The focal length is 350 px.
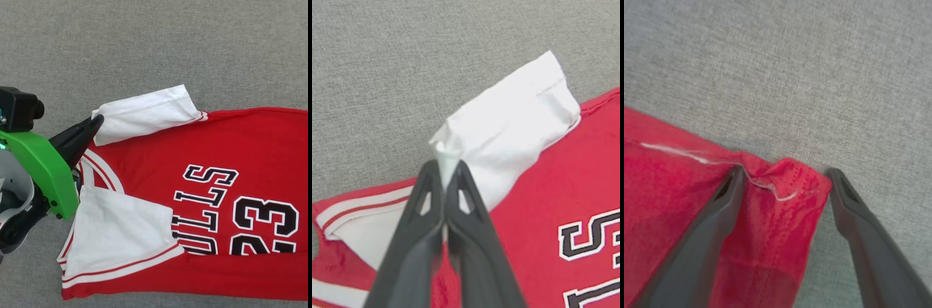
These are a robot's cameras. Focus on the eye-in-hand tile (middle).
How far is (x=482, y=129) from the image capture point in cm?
11.7

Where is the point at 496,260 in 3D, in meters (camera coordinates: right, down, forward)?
(0.006, 0.021, 0.071)

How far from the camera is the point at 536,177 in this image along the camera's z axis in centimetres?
23.8

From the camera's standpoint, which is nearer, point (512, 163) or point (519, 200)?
point (512, 163)

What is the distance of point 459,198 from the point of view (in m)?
0.09

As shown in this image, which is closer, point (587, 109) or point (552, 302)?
point (552, 302)

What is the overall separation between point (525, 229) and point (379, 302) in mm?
170

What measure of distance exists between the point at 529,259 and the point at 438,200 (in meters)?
0.15

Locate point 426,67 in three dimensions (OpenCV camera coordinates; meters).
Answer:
(-0.030, -0.064, 0.251)

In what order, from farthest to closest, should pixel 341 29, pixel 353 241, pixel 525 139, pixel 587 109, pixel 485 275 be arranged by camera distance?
1. pixel 587 109
2. pixel 341 29
3. pixel 353 241
4. pixel 525 139
5. pixel 485 275

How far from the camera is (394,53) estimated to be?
247 millimetres

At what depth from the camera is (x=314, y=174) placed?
0.625 ft

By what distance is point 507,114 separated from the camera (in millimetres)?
122

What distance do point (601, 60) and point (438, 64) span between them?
161 millimetres

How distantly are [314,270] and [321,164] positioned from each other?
0.198 feet

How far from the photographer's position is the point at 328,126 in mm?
205

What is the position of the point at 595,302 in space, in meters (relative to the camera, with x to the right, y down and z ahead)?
(0.079, 0.092, 0.221)

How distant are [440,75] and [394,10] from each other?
0.233ft

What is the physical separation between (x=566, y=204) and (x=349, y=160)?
0.15 meters

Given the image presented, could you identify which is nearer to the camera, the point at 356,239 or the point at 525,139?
the point at 525,139

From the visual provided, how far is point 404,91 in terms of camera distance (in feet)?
0.77

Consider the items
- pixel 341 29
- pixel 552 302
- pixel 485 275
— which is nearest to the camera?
pixel 485 275

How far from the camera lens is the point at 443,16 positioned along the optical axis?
0.28 m
